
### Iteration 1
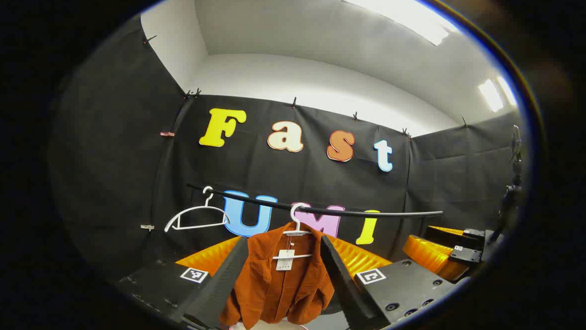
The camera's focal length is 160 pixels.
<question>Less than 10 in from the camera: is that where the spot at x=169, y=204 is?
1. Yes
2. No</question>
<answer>2.</answer>
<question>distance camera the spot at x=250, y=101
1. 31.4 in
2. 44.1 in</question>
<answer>2.</answer>
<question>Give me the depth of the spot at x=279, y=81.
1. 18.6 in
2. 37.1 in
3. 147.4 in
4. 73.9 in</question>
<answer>4.</answer>

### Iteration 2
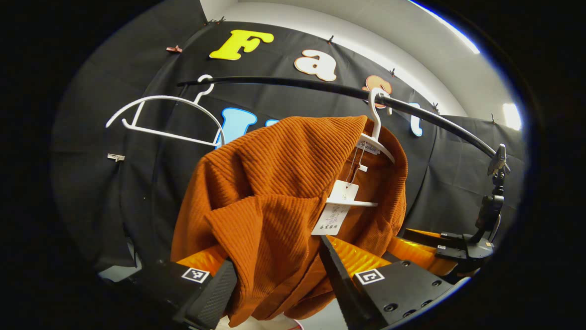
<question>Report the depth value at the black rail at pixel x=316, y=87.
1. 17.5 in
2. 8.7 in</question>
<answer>2.</answer>
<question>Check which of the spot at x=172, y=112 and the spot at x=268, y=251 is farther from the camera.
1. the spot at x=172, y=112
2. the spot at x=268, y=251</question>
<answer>1.</answer>
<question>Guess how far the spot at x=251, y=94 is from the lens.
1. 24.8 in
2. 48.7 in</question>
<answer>1.</answer>
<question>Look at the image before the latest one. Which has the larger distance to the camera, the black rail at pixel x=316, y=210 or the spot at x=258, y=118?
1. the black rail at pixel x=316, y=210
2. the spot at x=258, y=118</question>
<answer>2.</answer>
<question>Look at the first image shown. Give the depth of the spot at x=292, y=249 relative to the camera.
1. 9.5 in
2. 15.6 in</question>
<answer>2.</answer>
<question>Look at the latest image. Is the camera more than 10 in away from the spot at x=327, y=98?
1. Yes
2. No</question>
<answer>1.</answer>
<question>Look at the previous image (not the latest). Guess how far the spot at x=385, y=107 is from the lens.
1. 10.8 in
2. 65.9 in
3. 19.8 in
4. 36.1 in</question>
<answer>2.</answer>
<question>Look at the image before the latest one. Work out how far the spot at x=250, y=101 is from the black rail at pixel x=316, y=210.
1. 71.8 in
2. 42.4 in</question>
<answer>2.</answer>
